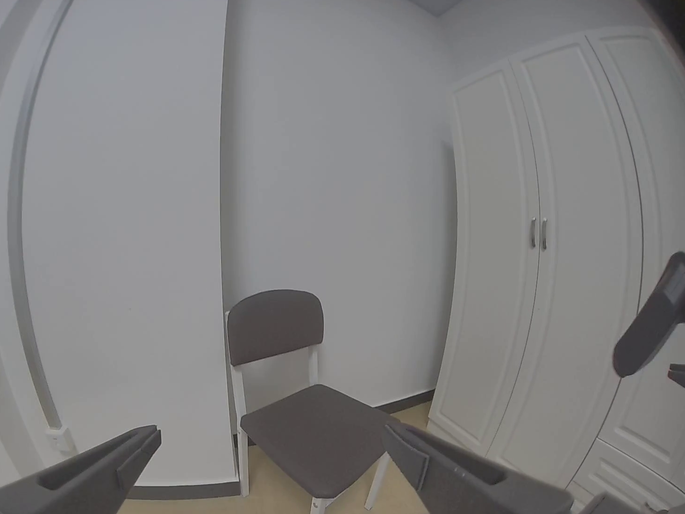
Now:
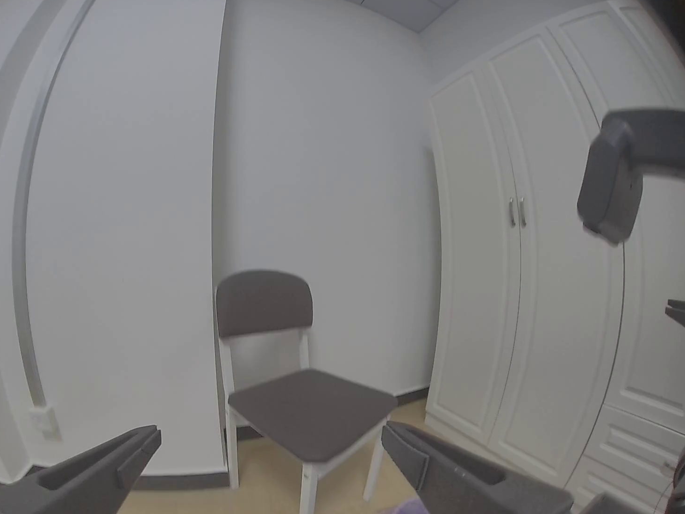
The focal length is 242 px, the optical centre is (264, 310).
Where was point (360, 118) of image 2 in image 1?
[377, 114]
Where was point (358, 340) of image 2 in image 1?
[366, 348]
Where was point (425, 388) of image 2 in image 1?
[429, 394]
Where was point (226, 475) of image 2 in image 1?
[237, 485]
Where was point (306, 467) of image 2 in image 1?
[314, 499]
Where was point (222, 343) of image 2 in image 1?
[233, 368]
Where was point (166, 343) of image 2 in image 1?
[177, 369]
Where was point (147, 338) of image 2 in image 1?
[158, 364]
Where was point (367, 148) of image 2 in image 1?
[383, 149]
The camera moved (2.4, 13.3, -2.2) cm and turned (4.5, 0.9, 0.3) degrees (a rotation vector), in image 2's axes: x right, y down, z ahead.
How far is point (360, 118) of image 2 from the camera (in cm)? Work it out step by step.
Same point in image 1: (377, 114)
Lens distortion: too large to triangulate
Estimated depth ≈ 103.5 cm
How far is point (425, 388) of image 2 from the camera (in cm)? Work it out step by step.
Same point in image 1: (429, 394)
Lens distortion: too large to triangulate
Estimated depth ≈ 134.4 cm
